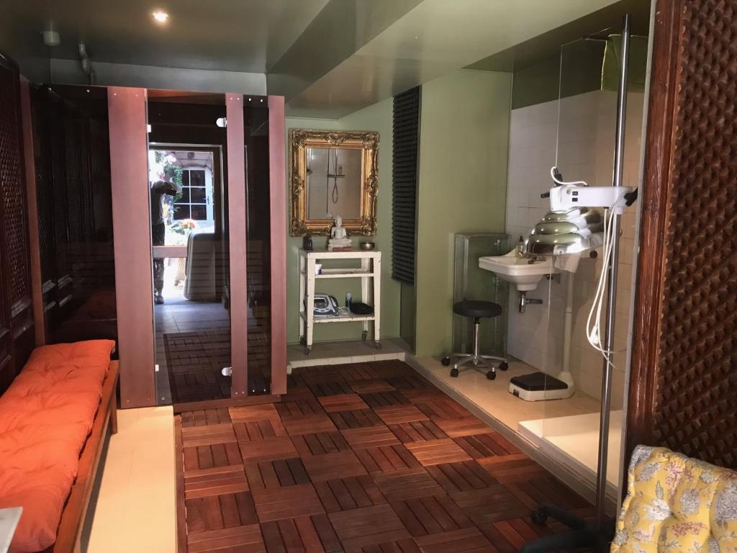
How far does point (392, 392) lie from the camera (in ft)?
15.6

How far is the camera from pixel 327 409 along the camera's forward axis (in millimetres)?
4395

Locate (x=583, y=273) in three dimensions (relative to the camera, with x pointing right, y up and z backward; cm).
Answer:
(115, 1, -334)

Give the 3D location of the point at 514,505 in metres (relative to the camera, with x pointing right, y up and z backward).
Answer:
(0.73, -1.15, -3.11)

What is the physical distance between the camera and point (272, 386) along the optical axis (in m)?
4.48

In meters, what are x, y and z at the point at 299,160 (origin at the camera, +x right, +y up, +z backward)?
(-0.63, 1.05, -5.63)

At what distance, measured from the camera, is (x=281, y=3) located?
378 cm

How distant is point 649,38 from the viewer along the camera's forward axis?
2.17 meters

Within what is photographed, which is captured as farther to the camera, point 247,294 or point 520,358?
point 520,358

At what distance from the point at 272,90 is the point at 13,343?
3.11 metres

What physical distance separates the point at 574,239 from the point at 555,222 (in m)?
0.11

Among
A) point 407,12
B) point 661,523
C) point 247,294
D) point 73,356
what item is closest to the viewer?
point 661,523

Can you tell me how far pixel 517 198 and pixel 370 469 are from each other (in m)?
2.86

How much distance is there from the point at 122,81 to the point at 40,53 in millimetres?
783

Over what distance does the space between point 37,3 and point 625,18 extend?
3322 millimetres

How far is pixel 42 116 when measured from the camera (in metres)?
3.84

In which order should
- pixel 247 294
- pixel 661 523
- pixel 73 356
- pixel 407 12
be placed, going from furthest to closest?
pixel 247 294 > pixel 73 356 > pixel 407 12 > pixel 661 523

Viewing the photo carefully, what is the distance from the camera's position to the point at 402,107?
551 cm

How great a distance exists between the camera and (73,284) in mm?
4043

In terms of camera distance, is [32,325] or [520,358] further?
[520,358]

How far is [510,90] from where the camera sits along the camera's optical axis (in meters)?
5.39

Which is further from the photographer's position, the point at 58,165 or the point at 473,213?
the point at 473,213

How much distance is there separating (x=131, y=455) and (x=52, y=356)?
2.39ft
